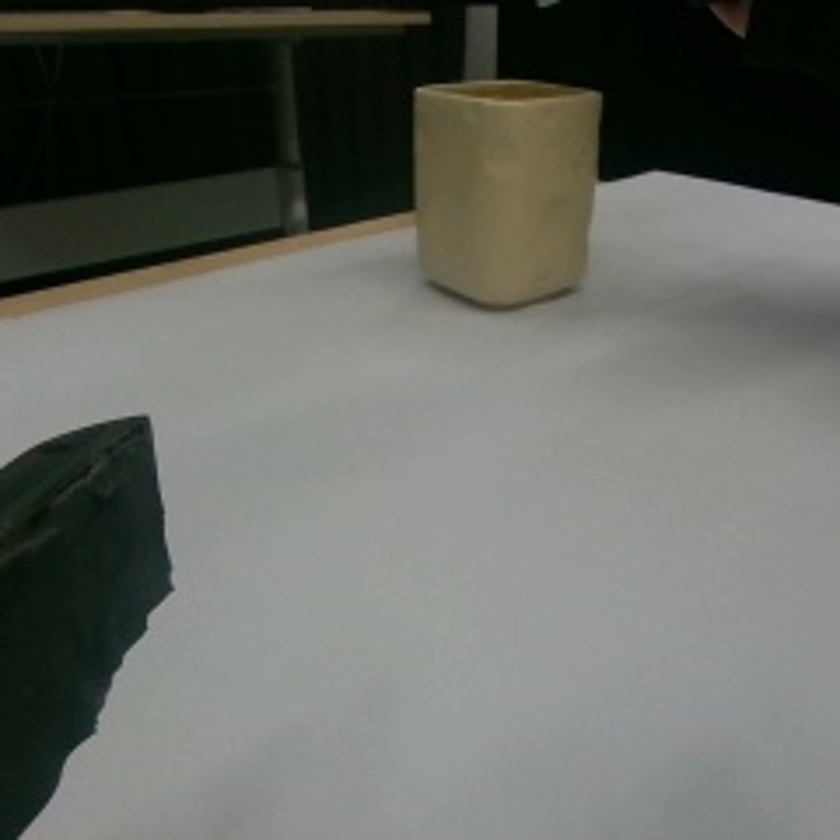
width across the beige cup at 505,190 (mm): 100
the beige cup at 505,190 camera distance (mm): 396
